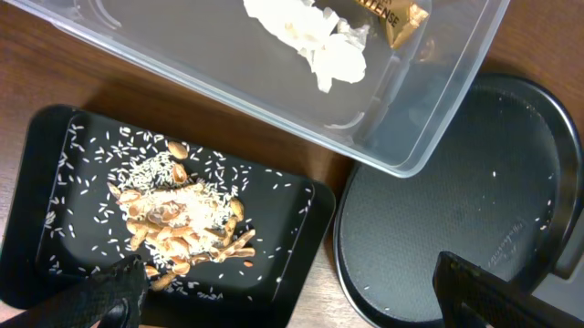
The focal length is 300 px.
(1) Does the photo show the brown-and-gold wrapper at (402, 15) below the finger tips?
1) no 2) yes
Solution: 1) no
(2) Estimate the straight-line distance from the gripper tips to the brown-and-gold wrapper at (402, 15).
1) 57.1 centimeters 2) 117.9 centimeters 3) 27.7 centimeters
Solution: 3) 27.7 centimeters
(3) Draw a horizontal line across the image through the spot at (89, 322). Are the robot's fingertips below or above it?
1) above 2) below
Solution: 1) above
